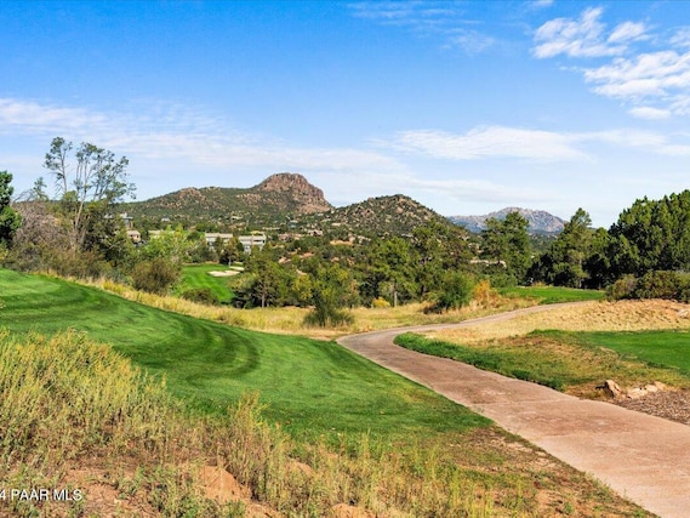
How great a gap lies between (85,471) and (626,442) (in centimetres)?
922

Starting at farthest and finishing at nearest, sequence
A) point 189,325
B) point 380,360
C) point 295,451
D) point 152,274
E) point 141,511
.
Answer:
point 152,274, point 380,360, point 189,325, point 295,451, point 141,511

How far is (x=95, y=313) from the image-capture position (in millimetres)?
15160

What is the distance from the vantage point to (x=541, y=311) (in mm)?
41282

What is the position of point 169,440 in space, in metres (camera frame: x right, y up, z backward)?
(-2.04, -2.11, -6.15)

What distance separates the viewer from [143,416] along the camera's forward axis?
656 cm

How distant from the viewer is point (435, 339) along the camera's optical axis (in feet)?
93.7

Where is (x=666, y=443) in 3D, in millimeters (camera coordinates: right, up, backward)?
(5933, -3405, -9717)

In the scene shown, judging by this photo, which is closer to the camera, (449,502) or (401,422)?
(449,502)

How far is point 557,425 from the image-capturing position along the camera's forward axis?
11205 mm

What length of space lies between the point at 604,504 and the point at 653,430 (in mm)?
4879

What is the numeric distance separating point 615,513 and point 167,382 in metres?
7.83

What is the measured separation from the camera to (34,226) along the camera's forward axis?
34.5 meters

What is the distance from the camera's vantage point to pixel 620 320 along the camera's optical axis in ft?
102

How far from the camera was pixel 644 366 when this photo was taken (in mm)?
16688

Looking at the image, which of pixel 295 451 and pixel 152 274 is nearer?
pixel 295 451

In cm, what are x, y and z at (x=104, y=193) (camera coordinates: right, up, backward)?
(-1967, 536, -4351)

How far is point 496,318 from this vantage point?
39.8 m

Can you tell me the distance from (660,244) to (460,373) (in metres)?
48.3

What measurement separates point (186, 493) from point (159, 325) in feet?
40.0

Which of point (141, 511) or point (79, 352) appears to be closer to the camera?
point (141, 511)

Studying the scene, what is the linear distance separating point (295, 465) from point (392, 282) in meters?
59.7

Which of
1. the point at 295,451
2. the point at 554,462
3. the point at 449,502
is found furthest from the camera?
the point at 554,462
